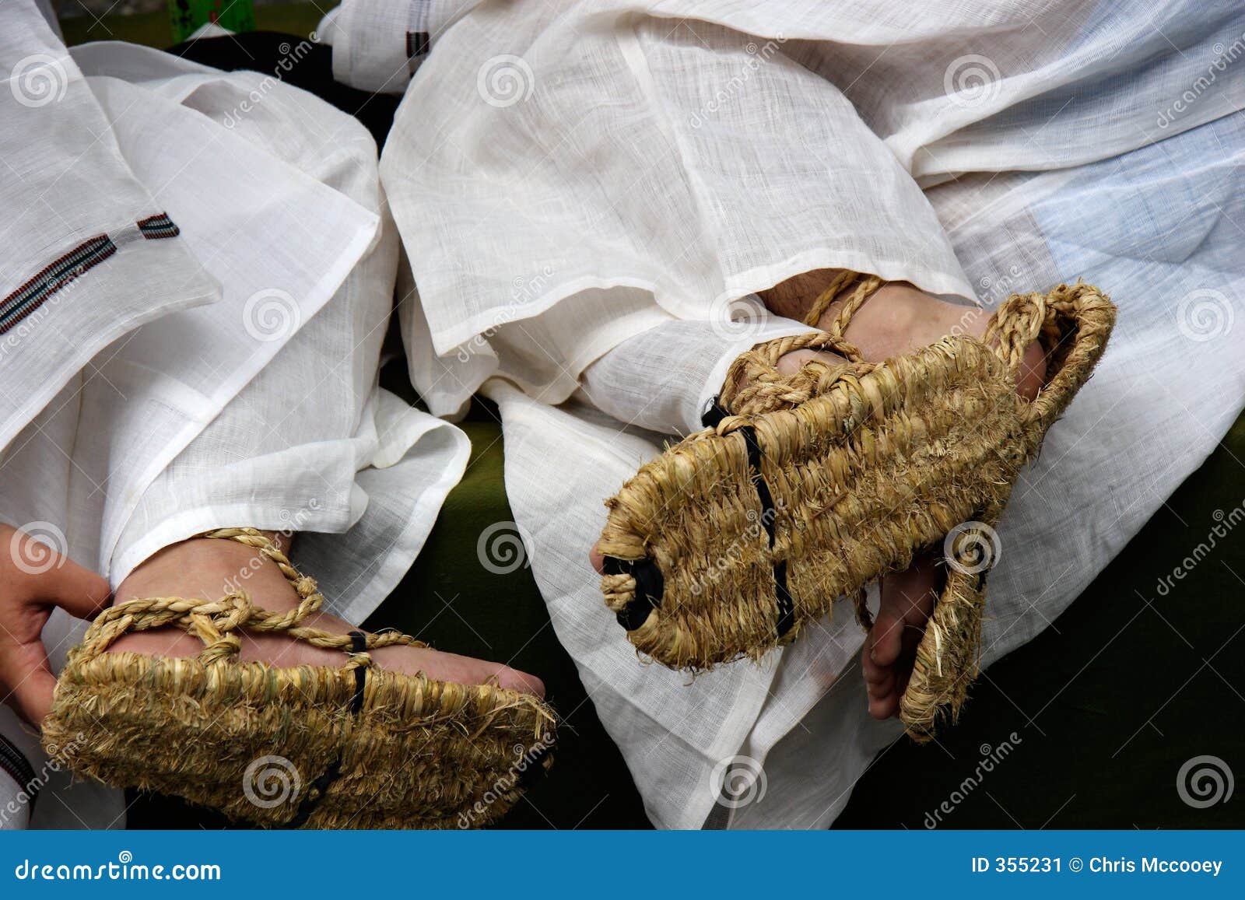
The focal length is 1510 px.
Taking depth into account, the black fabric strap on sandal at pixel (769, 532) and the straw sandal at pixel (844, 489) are 4.3 cm apart.
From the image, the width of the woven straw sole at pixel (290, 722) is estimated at 11.9 cm.
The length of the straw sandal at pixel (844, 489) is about 28.0 cm.
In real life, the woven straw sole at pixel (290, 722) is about 24.1 cm long.
